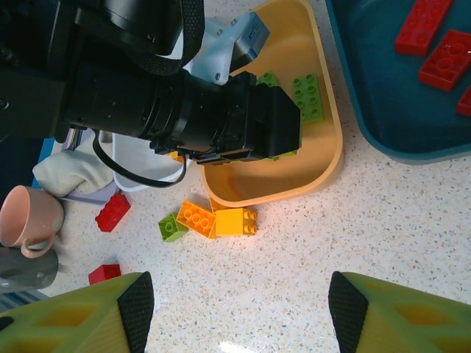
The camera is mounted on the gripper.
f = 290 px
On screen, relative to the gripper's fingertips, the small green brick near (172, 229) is higher.
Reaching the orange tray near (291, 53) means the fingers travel 72 mm to the right, 54 mm up and 356 mm forward.
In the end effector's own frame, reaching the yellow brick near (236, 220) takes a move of 2 mm to the left, 125 mm down and 219 mm forward.
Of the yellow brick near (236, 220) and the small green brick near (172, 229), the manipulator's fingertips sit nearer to the yellow brick.
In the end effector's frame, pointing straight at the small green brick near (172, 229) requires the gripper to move down.
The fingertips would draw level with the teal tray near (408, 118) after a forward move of 229 mm.
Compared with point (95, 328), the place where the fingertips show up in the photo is higher.
